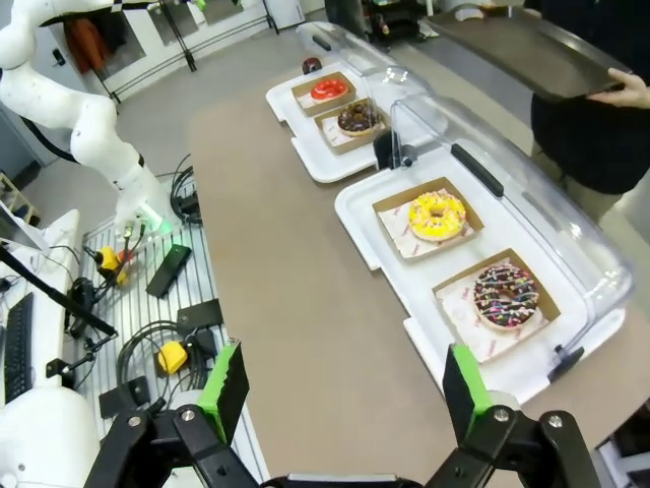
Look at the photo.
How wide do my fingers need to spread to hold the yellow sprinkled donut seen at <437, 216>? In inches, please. 3.6 inches
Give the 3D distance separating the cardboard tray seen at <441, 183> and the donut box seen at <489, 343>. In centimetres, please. 29.2 centimetres
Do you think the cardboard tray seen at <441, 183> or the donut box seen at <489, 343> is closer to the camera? The donut box
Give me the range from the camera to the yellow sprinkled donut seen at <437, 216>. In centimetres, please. 59.6 centimetres
